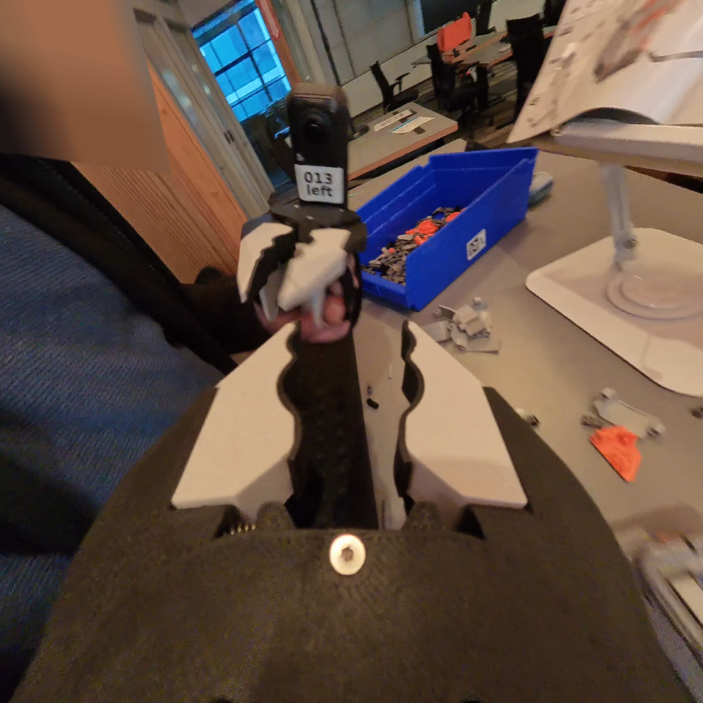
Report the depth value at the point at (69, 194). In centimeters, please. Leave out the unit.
22.6
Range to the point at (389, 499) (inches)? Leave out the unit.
11.3
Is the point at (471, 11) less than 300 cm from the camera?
No.
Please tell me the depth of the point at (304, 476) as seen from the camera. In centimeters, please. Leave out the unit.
31.4
